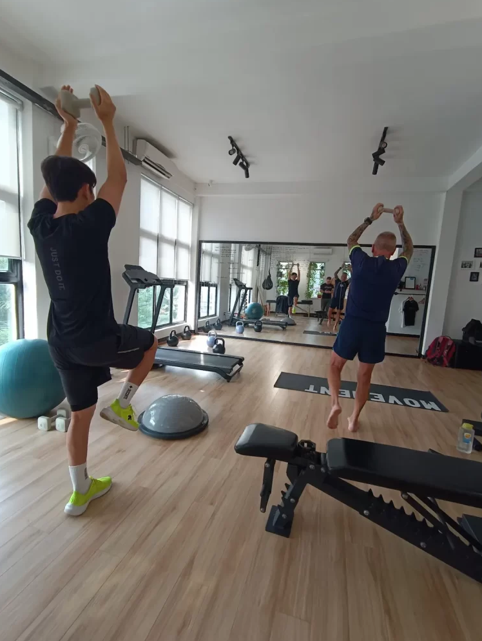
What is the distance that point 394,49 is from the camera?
2.16m

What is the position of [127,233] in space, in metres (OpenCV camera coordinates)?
(-1.46, -1.12, 4.10)

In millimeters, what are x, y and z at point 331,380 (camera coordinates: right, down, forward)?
(735, 490, 2596)

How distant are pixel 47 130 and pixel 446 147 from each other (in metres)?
4.48

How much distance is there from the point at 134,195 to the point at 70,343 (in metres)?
3.48

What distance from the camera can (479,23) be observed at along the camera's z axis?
78.2 inches

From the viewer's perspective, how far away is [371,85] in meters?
2.83

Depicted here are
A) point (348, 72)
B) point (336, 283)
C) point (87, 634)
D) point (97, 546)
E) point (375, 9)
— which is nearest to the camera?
point (87, 634)

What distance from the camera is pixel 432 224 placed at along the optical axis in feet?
16.9

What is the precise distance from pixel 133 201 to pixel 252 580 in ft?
13.8

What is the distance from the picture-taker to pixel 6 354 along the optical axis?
7.31 ft

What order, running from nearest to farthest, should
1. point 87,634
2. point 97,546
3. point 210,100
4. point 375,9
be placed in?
1. point 87,634
2. point 97,546
3. point 375,9
4. point 210,100

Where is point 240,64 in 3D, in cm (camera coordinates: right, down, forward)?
(0, -192, 239)

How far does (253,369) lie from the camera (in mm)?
4163

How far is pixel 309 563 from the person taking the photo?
131cm

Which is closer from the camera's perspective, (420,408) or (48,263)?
(48,263)

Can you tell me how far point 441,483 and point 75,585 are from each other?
4.51 ft

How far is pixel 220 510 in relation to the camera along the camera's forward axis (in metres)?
1.57

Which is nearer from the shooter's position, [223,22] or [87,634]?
[87,634]

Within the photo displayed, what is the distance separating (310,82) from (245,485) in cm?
324

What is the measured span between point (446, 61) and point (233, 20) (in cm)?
163

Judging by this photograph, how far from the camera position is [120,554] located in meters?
1.29

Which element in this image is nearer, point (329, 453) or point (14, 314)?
point (329, 453)
